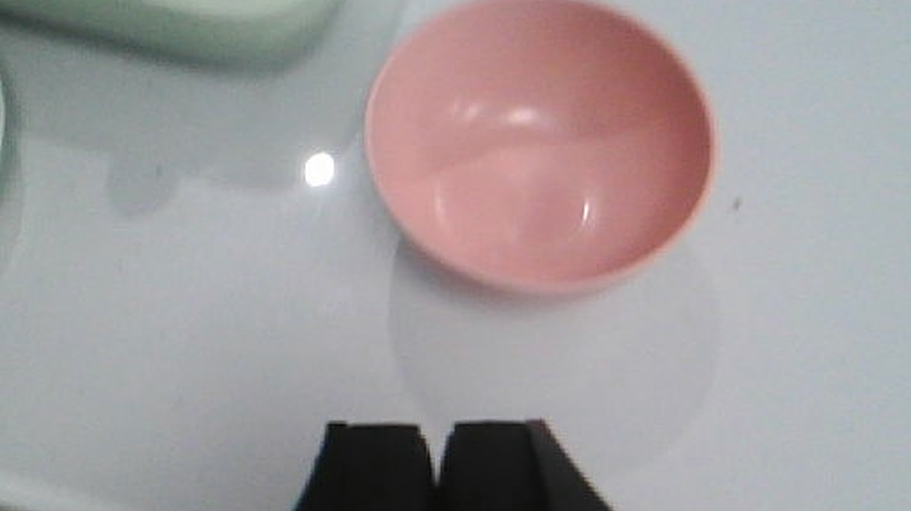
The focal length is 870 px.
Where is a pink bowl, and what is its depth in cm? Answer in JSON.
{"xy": [542, 139], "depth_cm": 38.6}
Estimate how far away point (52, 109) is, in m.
0.406
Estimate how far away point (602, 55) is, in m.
0.361
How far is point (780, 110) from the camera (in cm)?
41.4
